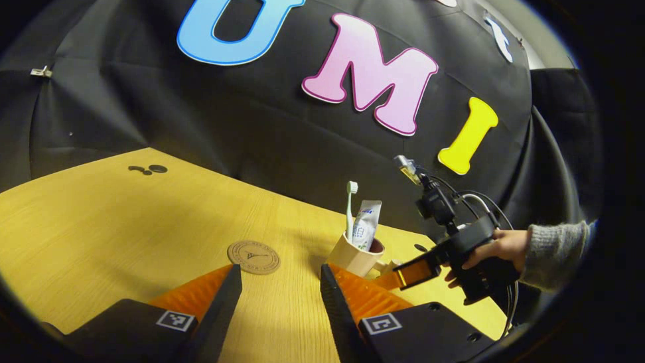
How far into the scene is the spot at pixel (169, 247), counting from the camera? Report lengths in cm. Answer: The spot at pixel (169, 247) appears at a camera distance of 24cm.
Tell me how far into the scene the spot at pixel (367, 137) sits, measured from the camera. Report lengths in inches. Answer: Looking through the camera, the spot at pixel (367, 137) is about 23in away.
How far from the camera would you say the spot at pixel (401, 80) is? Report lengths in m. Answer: The z-distance from the camera to the spot at pixel (401, 80) is 0.52m.
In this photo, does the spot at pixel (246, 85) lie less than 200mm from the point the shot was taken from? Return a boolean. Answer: False
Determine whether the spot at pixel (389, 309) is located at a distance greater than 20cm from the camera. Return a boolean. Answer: False
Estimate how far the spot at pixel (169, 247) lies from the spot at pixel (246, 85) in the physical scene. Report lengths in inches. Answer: The segment joining the spot at pixel (246, 85) and the spot at pixel (169, 247) has a length of 18in.
